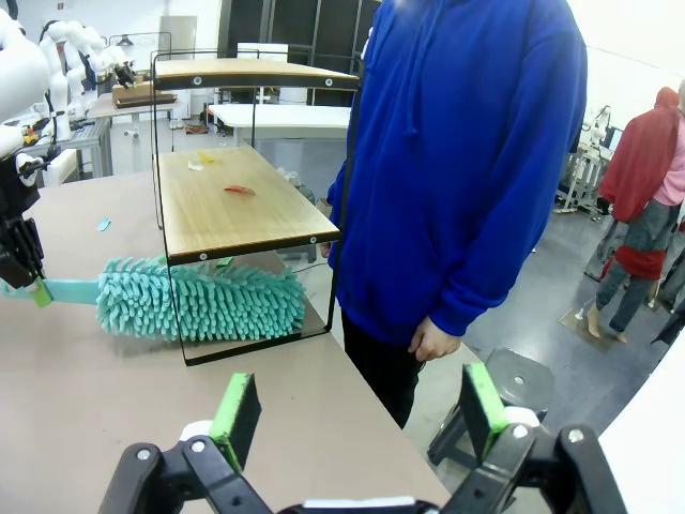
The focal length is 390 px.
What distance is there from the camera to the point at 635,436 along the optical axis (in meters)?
0.397

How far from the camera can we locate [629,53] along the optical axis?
3.607 meters

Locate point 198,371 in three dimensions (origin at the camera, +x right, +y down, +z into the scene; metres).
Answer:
(-0.182, 0.130, 0.449)

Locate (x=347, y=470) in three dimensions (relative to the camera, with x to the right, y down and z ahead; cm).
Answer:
(0.4, 21.1, 36.3)

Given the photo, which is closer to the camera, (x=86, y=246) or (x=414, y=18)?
(x=414, y=18)

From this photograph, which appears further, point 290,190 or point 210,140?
point 210,140

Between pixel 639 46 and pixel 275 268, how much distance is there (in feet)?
19.098

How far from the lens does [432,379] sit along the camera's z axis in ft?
5.357

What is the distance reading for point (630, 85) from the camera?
376.5 cm

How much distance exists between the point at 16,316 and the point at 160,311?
0.299 meters

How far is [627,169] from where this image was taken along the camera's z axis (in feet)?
5.210

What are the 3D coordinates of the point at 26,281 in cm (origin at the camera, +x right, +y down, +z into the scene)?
(-35.8, 1.6, 33.0)

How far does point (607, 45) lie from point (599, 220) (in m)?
2.629

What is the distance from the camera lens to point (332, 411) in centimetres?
42.8

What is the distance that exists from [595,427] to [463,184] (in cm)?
154.3

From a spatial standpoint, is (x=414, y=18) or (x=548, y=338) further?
(x=548, y=338)

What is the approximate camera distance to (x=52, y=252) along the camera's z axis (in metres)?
0.616

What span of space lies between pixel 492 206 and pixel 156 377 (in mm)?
476

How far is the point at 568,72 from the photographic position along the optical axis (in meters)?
0.351

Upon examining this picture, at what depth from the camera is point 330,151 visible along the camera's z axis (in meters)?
4.336

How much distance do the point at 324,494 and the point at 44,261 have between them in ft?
2.155

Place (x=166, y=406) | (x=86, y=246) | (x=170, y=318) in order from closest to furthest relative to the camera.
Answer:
(x=166, y=406) → (x=170, y=318) → (x=86, y=246)

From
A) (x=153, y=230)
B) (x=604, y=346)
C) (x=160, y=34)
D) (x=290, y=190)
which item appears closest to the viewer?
(x=290, y=190)
